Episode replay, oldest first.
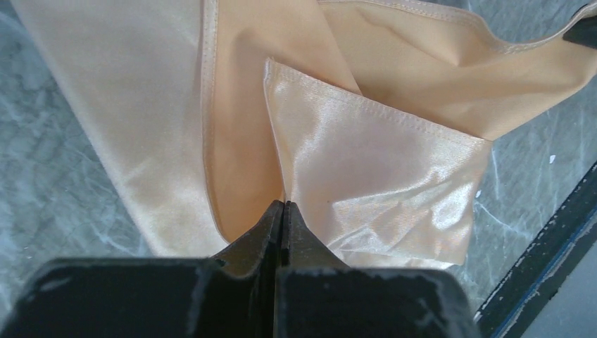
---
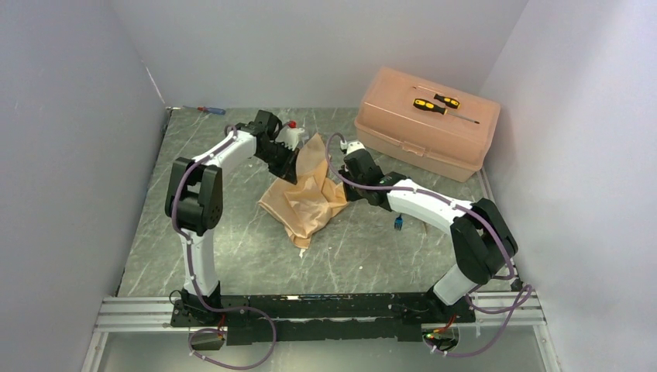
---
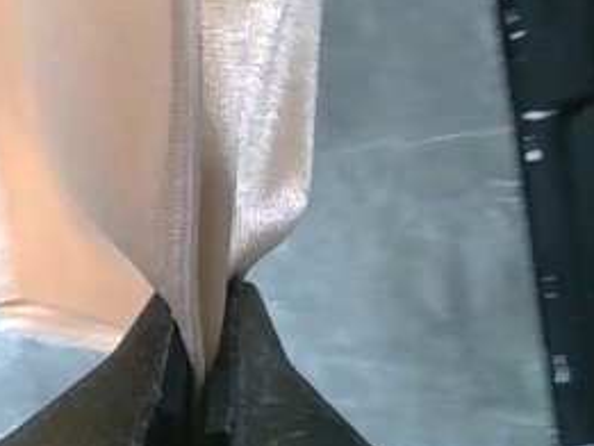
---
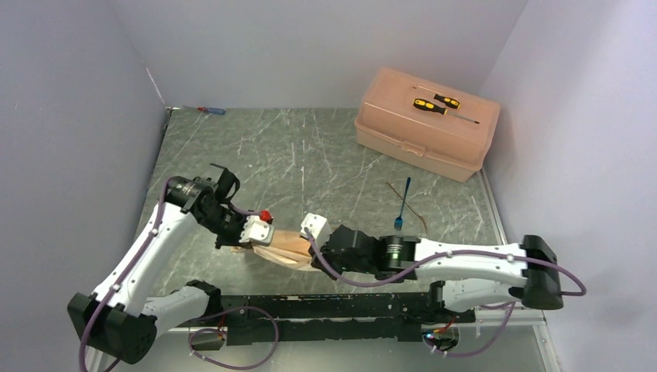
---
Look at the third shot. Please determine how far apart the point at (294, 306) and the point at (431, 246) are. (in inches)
1.9 inches
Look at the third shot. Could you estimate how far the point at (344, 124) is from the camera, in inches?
11.8 inches
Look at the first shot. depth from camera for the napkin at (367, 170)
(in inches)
7.5 inches
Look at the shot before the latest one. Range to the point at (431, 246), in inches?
12.4 inches
